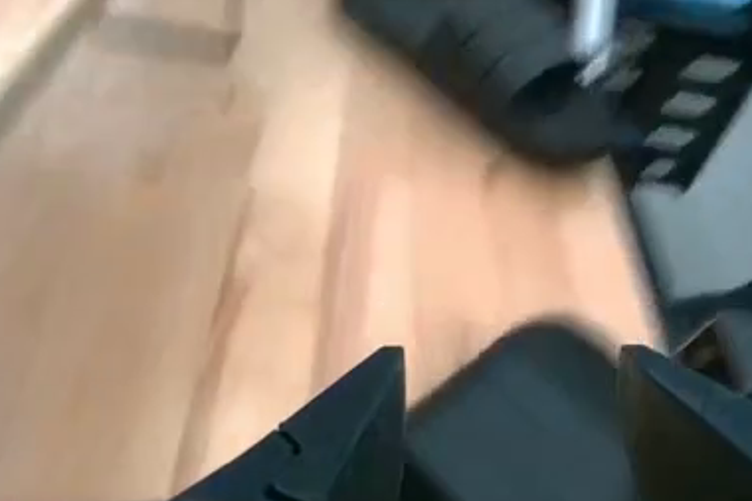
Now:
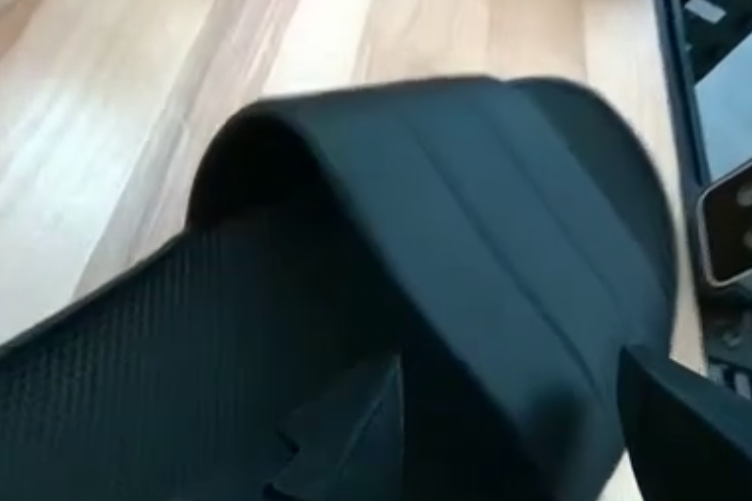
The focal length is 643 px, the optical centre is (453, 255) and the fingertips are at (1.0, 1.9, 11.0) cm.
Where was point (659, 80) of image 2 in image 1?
[624, 271]
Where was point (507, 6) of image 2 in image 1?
[504, 257]
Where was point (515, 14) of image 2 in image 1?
[510, 259]
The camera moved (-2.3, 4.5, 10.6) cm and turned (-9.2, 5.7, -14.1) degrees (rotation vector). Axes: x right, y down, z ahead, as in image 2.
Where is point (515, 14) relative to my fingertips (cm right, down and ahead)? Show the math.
In image 1: (510, 259)
Lens distortion: small
Corrected for the turn = (510, 259) rotated by (9.2, -5.7, 14.1) degrees = (457, 162)
Parallax in y = 162 - 14 = 148 px
Pixels from centre = 162 - 255 = -93 px
Depth = (focal length * move down - pixels from centre * move ahead) / parallax = (643 * 4.5 - (-93) * 10.6) / 148 = (2893.5 - (-985.8)) / 148 = 3879.3 / 148 = 26.2 cm
Right of the camera = (x - centre x) * depth / focal length = (515 - 453) * 26.2 / 643 = 2.5 cm
Down from the camera = (y - centre y) * depth / focal length = (14 - 255) * 26.2 / 643 = -9.8 cm
Offset = (right, down, depth) - fingertips = (2.5, -9.8, 26.2) - (1.0, 1.9, 11.0) = (1.5, -11.7, 15.2) cm
If I closed now, would that point be between the fingertips? no
